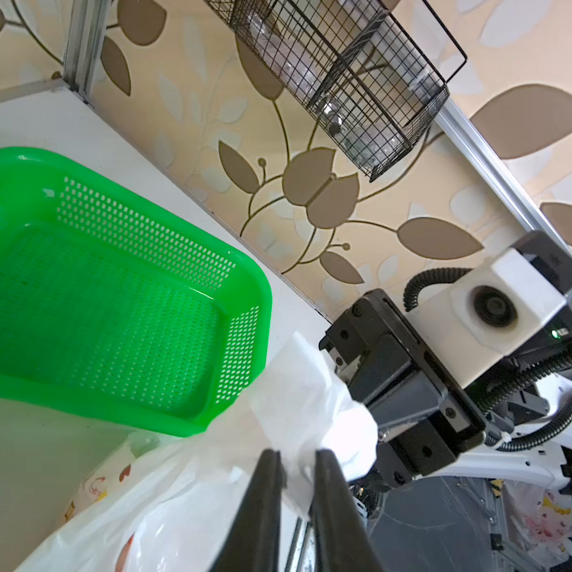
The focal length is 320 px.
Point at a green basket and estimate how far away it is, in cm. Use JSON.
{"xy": [41, 291], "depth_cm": 39.7}
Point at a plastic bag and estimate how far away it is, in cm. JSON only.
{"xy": [289, 406], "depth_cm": 10.4}
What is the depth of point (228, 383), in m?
0.454
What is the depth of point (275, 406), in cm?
10.6
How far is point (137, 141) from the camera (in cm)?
66.8
